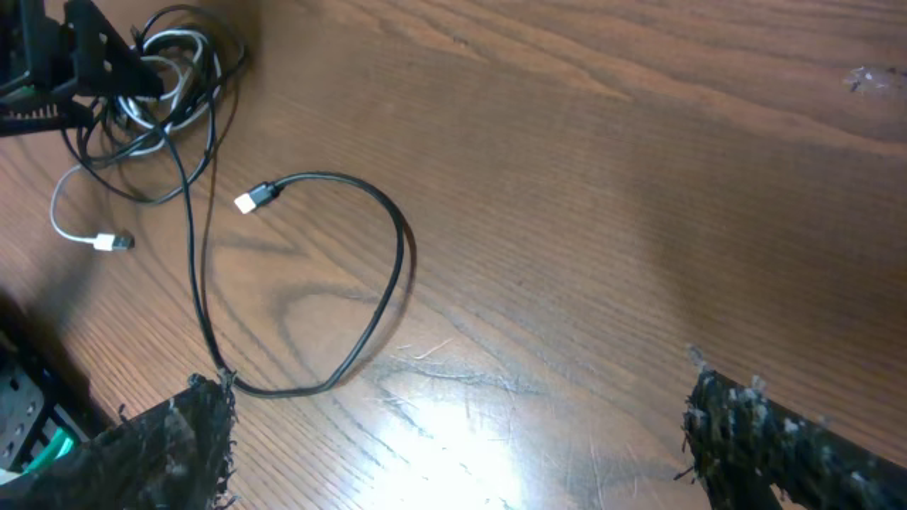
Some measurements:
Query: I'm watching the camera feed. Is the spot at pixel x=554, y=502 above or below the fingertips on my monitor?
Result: below
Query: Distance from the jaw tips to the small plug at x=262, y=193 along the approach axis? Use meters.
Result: about 0.277 m
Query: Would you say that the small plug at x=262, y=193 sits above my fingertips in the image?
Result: yes
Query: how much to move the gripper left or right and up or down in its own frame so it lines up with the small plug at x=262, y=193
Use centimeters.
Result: 15.0 cm to the left, 3.7 cm down
